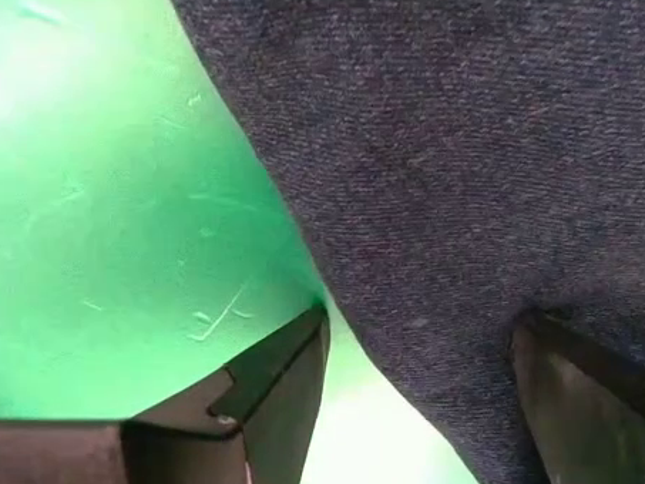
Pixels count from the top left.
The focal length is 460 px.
distance the point at 583,299 to the point at 24,256 (mm):
121
the point at 410,69 / the point at 318,49 distance (mm):
16
depth of the point at 24,256 (mm):
103
greater camera distance (the point at 318,49, the point at 373,316):
point at 373,316
viewer distance to the point at 583,299 (mm):
97
